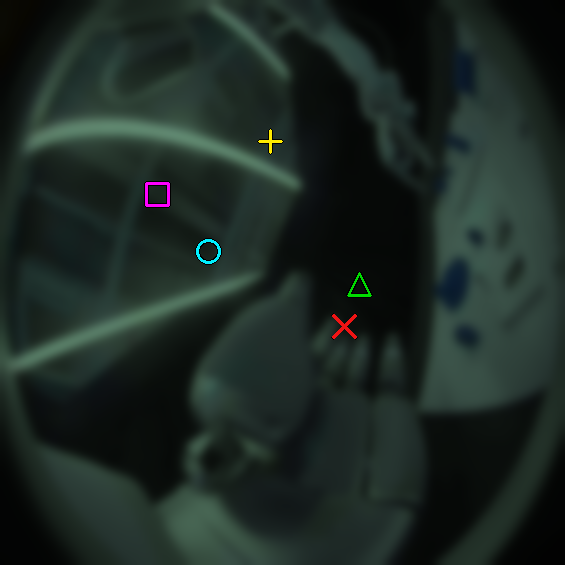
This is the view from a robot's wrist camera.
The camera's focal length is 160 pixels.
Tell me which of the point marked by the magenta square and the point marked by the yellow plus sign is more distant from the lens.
The point marked by the yellow plus sign
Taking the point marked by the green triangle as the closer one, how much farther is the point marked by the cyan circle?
1.24 meters
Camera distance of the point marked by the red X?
0.95 meters
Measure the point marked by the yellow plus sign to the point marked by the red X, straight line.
2.78 meters
